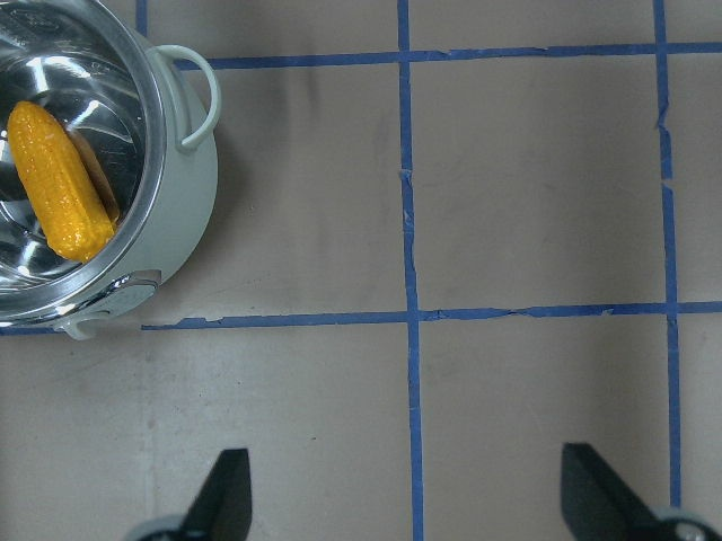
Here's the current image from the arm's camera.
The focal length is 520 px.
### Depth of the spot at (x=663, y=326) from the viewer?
18.7 in.

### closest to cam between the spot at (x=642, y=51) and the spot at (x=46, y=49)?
The spot at (x=46, y=49).

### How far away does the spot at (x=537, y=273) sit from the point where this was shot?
18.8 in.

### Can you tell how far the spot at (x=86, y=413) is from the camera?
18.9 in.

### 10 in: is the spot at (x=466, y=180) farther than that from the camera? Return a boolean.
True

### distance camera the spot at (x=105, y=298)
14.8 in.

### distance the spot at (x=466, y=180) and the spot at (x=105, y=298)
12.4 in.

